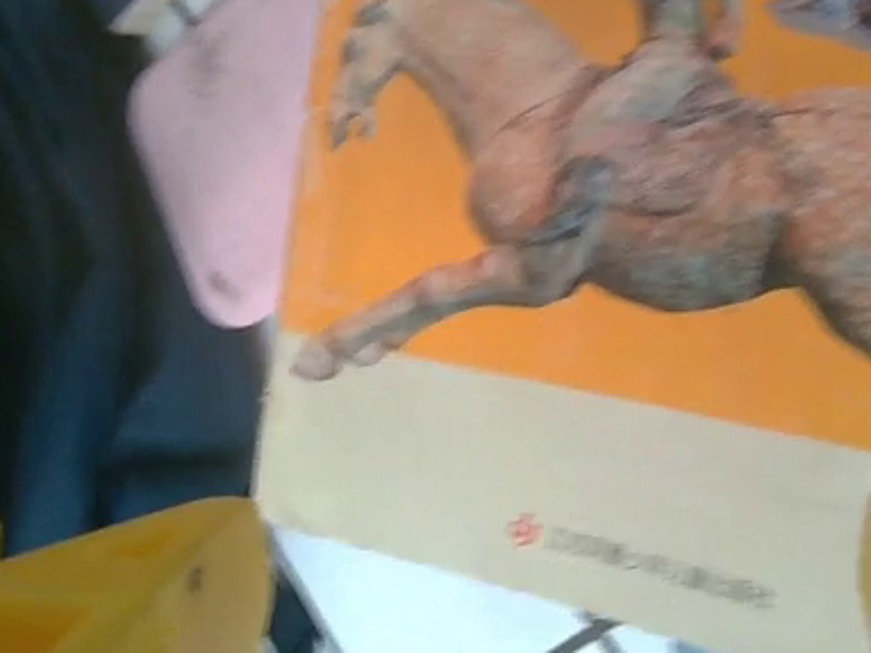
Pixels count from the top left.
> Quick one: is the gripper right or left of the yellow book at (783,73) in the frame?
left
> Quick one: is the yellow book at (783,73) closer to the lens than the bag at (21,358), or farther?
closer
> Looking from the bag at (21,358) in the image, is the yellow book at (783,73) up or down?
up
> Going by the photo, to move the bag at (21,358) to where the yellow book at (783,73) is, would you go right or left?
right
